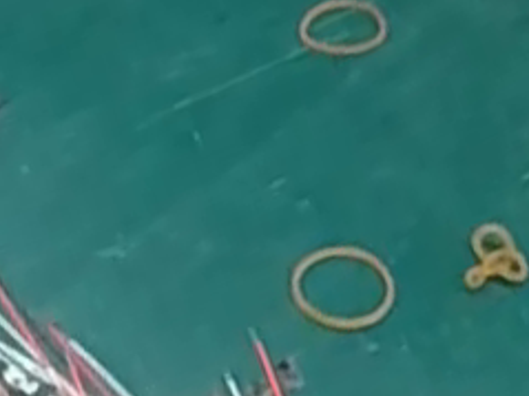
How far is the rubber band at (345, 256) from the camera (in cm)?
39.0
